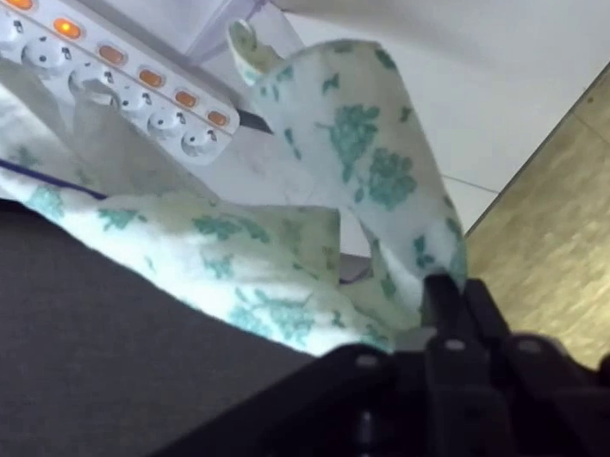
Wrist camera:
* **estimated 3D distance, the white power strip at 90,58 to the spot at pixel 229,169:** 0.223 meters
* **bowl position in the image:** no bowl in this image
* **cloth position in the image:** 366,138
